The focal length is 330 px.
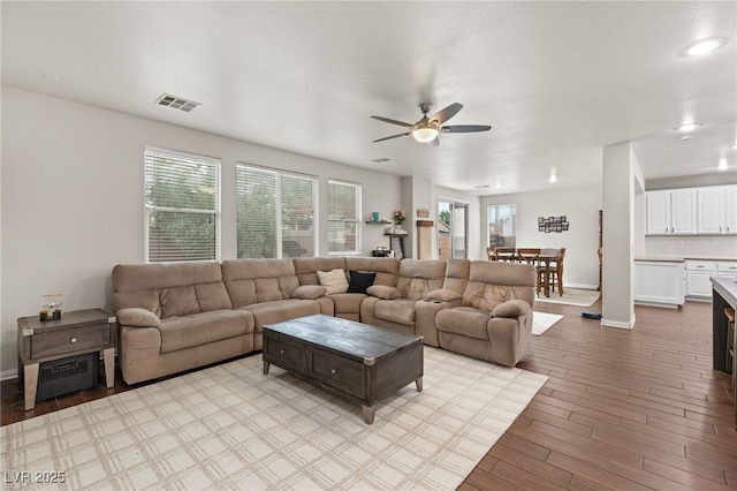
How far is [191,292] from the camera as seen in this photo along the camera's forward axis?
3850 mm

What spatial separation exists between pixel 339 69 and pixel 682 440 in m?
3.66

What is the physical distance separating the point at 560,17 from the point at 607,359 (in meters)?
3.43

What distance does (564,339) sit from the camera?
4359 millimetres

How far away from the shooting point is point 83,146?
3484mm

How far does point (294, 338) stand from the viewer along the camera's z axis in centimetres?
289

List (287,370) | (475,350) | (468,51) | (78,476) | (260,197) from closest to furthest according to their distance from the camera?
(78,476)
(468,51)
(287,370)
(475,350)
(260,197)

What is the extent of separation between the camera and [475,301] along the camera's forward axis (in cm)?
412

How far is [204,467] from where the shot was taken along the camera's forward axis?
6.32 ft

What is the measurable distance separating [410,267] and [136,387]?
11.6 ft

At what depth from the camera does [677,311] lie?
589cm

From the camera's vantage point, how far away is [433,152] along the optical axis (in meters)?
5.41

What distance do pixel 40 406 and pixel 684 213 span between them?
10.7 meters

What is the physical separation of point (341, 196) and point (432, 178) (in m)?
2.48

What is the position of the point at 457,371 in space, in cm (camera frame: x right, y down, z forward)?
(91, 128, 334)

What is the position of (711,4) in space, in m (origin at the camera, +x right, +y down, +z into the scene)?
(2.05, -1.45, 1.97)

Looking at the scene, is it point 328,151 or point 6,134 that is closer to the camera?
point 6,134

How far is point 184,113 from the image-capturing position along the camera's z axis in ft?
12.3

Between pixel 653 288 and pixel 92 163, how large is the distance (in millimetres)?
9068

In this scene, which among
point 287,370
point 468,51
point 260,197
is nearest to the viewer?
point 468,51

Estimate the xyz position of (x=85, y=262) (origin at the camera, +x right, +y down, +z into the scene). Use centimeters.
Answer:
(-301, 18, 349)

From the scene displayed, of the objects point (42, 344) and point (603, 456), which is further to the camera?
point (42, 344)
